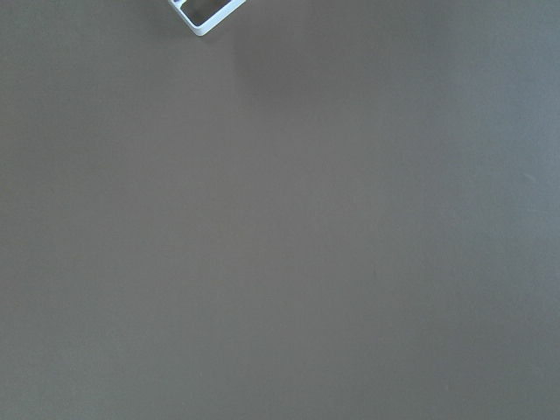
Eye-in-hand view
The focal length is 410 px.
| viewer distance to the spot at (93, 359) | 32.1 cm. |
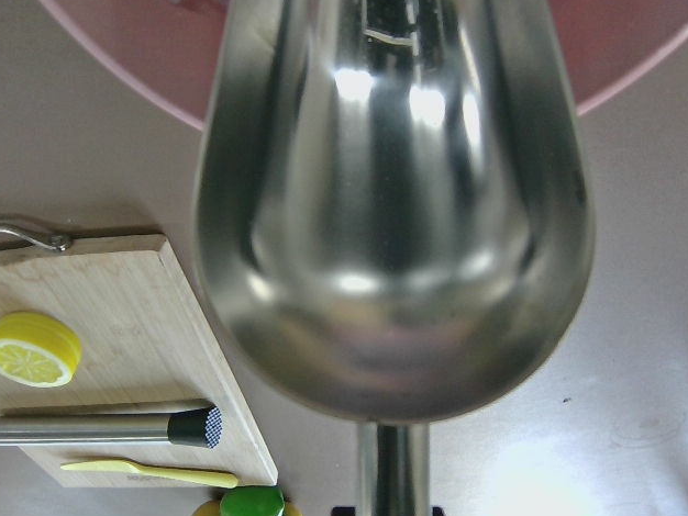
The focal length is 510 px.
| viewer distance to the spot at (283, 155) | 13.0 cm. |
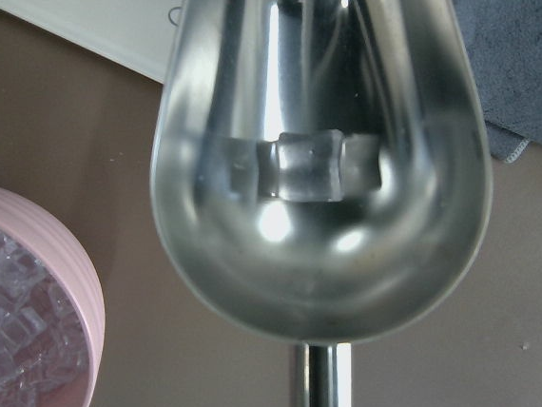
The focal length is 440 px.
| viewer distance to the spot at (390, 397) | 38.1 cm. |
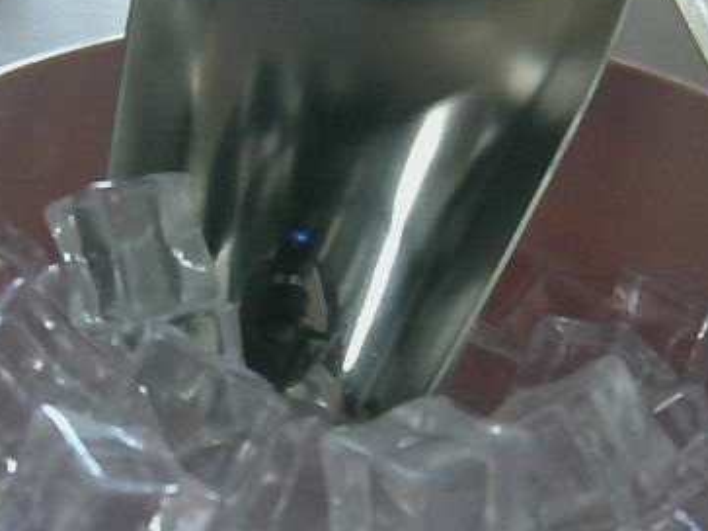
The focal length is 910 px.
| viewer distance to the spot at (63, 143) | 21.5 cm. |
